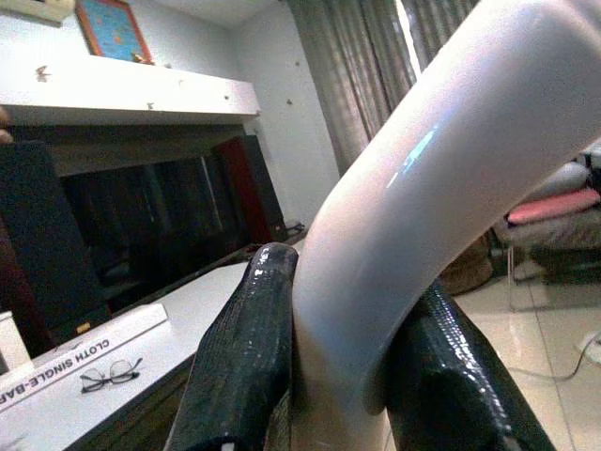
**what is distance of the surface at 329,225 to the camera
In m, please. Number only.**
0.065

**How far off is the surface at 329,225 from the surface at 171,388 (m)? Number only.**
0.828

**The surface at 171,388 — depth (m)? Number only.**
0.771

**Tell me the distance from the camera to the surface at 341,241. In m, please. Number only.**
0.062

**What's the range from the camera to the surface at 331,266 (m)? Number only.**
0.063

